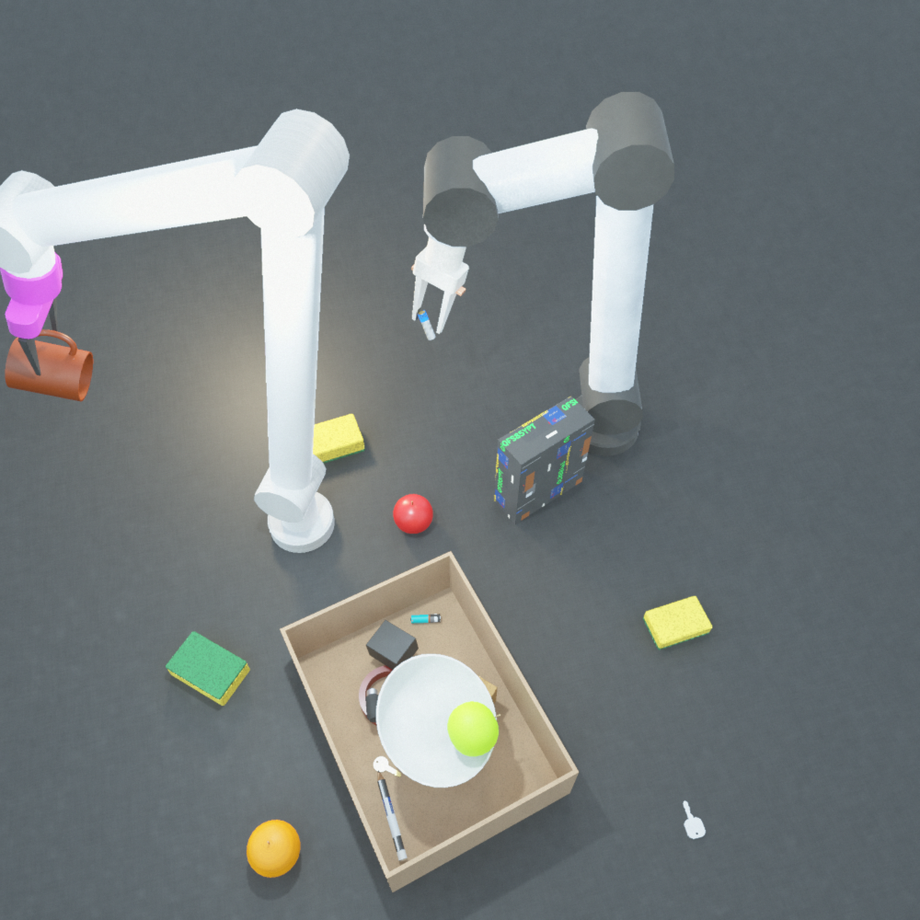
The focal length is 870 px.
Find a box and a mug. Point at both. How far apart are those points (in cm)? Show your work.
Box: at (391, 645), depth ≈ 139.4 cm
Mug: at (52, 369), depth ≈ 138.0 cm
Difference in the image plane ≈ 69.7 cm
Depth difference = 139.4 − 138.0 = 1.4 cm
Total distance = √(difference in the image plane² + depth difference²) = √(69.7² + 1.4²) = 69.7 cm
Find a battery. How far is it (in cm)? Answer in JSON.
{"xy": [425, 618], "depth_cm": 147.5}
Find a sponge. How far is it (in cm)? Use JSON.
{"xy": [337, 439], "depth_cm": 166.4}
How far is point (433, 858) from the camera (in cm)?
120.5
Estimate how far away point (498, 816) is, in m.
1.197
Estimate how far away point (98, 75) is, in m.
2.413
